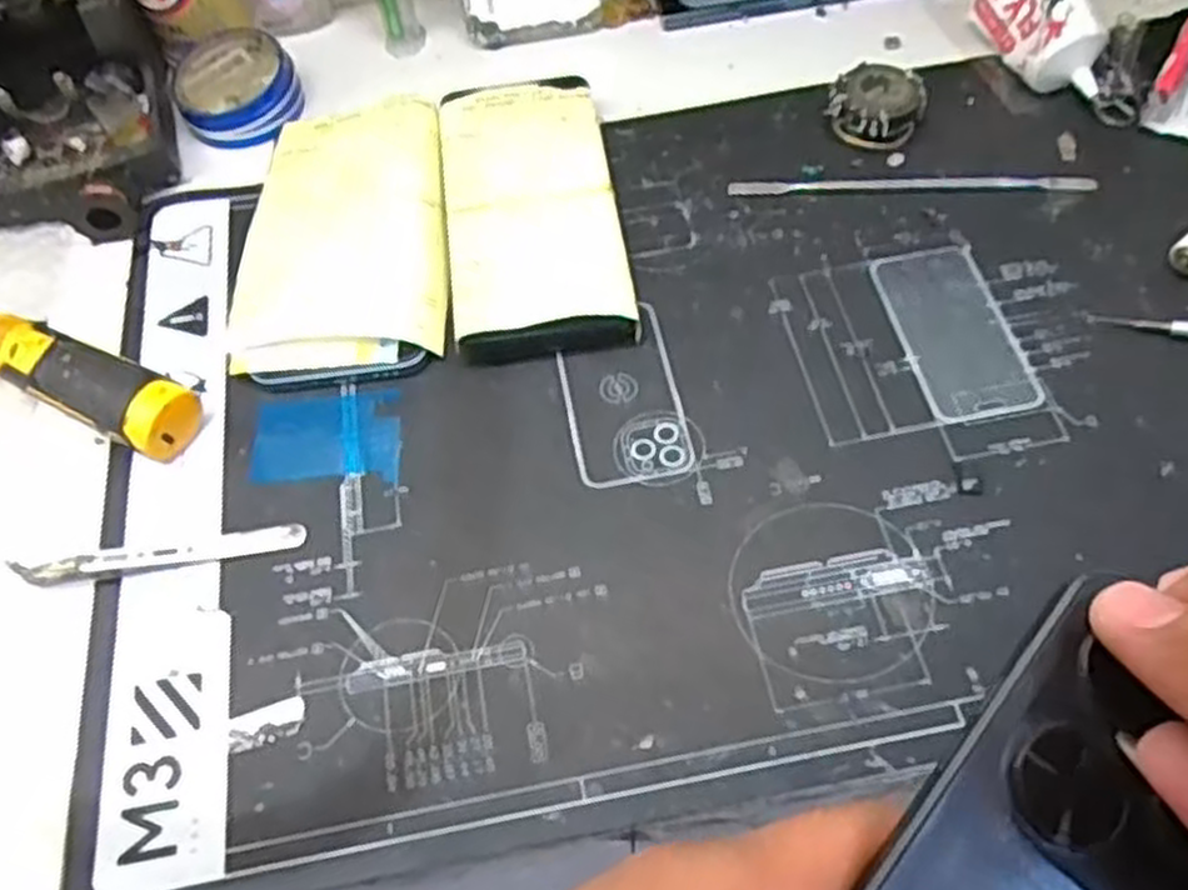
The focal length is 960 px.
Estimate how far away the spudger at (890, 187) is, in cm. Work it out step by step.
Edges: (726, 190), (1098, 182)
True size ≈ 17.5 cm
Size in the image = √((1098 - 726)² + (190 - 182)²) = 372 px
Depth = focal length × true size / size in the image = 960 × 17.5 / 372 = 45.2 cm
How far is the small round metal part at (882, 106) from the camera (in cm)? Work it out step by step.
Edges: (826, 107), (926, 106)
True size ≈ 4.9 cm
Size in the image = √((926 - 826)² + (107 - 106)²) = 100 px
Depth = focal length × true size / size in the image = 960 × 4.9 / 100 = 47.0 cm
